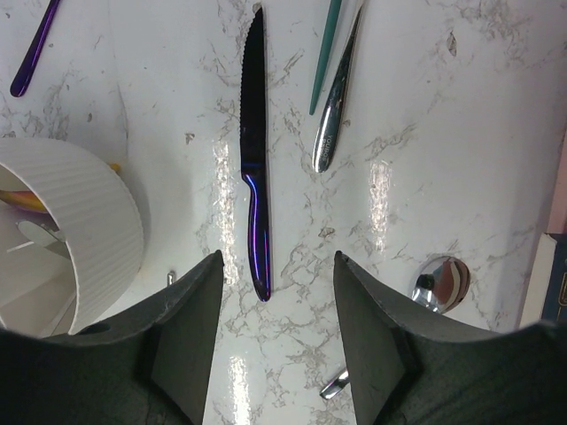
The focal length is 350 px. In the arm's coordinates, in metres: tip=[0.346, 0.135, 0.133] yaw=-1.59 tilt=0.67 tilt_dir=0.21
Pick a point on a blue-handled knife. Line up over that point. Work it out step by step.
Blue-handled knife: pixel (252, 90)
Where the gripper would land: (306, 206)
Error right in the image ~ -0.039 m
Error up in the image ~ 0.084 m
Image right, in the arm's axes = (cos(yaw), sin(yaw)) = (cos(-1.59), sin(-1.59)) = (-0.019, -1.000)
Image up, in the arm's axes = (-sin(yaw), cos(yaw)) = (1.000, -0.019)
Move = error right * image right + error up * image up = -0.039 * (-0.019, -1.000) + 0.084 * (1.000, -0.019) = (0.085, 0.037) m
Target = tip + move = (0.346, 0.135) + (0.085, 0.037) = (0.431, 0.172) m
Length of the move = sqrt(0.085**2 + 0.037**2) = 0.093 m
Already lined up (within 0.02 m)? 0.093 >= 0.02, so no
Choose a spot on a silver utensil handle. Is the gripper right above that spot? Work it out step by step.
Silver utensil handle: pixel (331, 121)
Where the gripper would land: (306, 206)
Error right in the image ~ 0.018 m
Error up in the image ~ 0.062 m
Image right, in the arm's axes = (cos(yaw), sin(yaw)) = (cos(-1.59), sin(-1.59)) = (-0.019, -1.000)
Image up, in the arm's axes = (-sin(yaw), cos(yaw)) = (1.000, -0.019)
Move = error right * image right + error up * image up = 0.018 * (-0.019, -1.000) + 0.062 * (1.000, -0.019) = (0.062, -0.019) m
Target = tip + move = (0.346, 0.135) + (0.062, -0.019) = (0.408, 0.116) m
Length of the move = sqrt(0.062**2 + (-0.019)**2) = 0.065 m
Lined up (within 0.02 m)? 0.065 >= 0.02, so no
